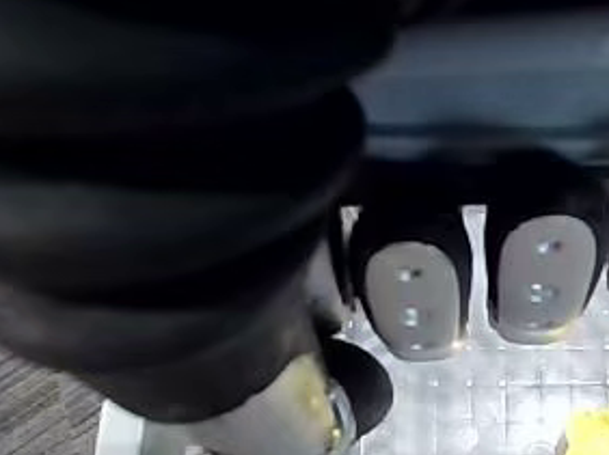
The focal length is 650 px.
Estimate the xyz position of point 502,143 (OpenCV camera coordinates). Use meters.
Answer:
(0.024, -0.010, 0.080)

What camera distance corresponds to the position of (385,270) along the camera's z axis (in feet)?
0.282

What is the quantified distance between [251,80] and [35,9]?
13mm

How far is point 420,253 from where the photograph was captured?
8.3 cm

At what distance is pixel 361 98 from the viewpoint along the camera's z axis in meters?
0.076

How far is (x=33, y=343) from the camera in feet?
0.200

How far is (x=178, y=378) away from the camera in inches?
2.56

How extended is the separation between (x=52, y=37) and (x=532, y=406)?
305mm

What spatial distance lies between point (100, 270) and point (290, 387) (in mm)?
32

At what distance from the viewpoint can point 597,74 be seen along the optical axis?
0.068 m

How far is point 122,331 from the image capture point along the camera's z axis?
5.9 cm

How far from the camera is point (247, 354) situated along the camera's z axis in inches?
2.59

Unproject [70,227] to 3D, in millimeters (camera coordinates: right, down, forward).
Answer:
(-17, 0, 52)

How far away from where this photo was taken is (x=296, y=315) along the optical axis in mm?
69

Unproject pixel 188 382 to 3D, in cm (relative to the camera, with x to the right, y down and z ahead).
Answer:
(-1.2, 1.6, 6.7)
